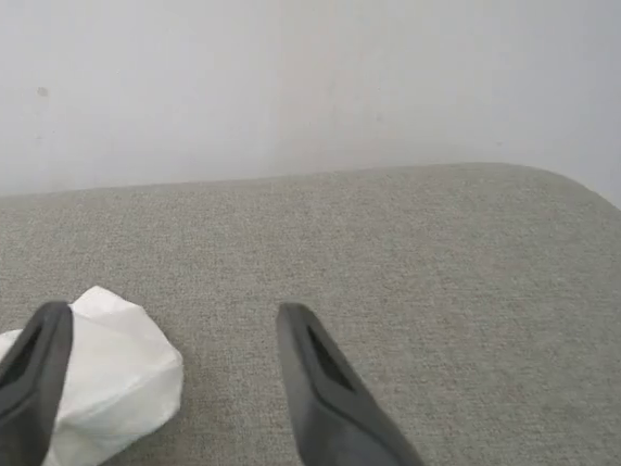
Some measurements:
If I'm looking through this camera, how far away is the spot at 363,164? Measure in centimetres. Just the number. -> 56.6
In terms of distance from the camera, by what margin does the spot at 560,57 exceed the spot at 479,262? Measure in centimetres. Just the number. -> 19.1
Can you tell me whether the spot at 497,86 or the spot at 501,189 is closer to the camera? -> spot at 501,189
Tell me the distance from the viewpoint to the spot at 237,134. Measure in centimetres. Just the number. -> 52.2
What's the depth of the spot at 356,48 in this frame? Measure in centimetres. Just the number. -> 49.4
